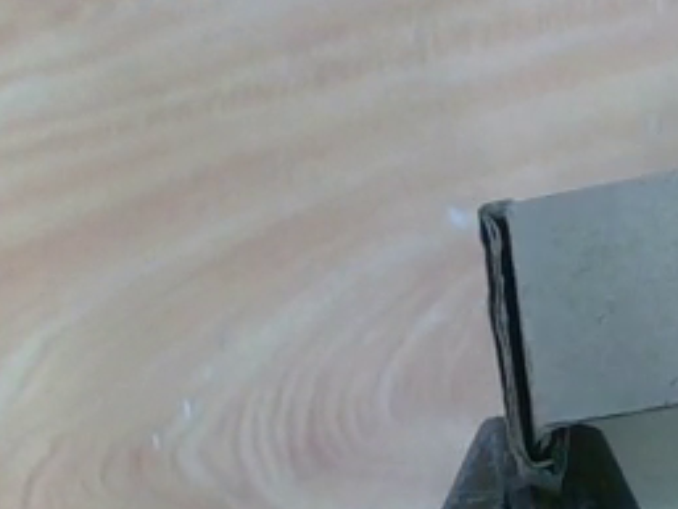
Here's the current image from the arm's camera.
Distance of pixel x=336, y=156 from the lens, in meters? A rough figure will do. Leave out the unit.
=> 0.21
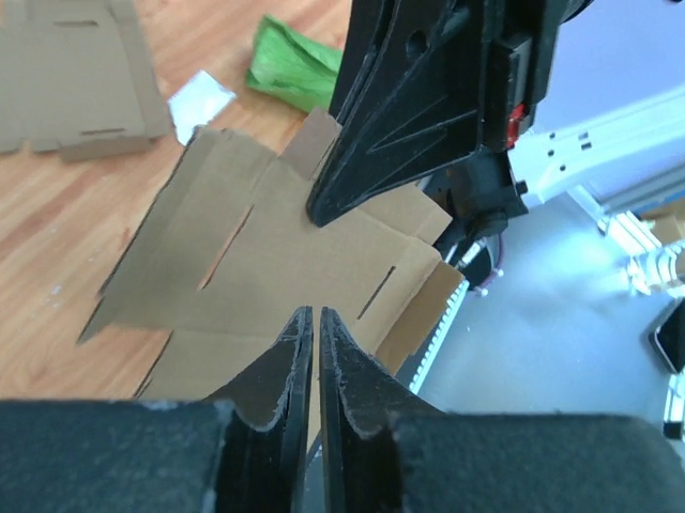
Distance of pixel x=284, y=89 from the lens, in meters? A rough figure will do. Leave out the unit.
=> 0.51
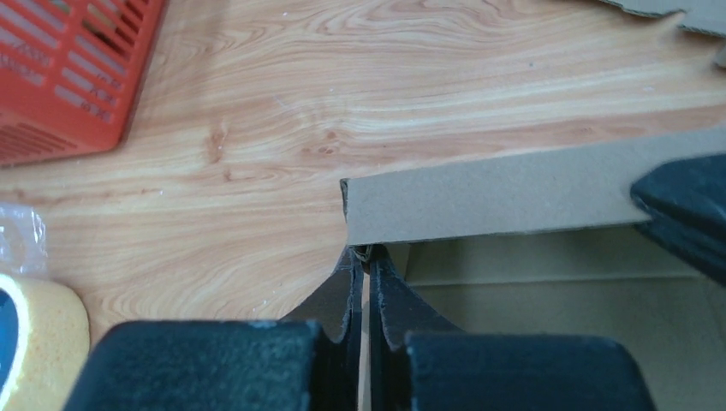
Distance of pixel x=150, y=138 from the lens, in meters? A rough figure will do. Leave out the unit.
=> 0.29
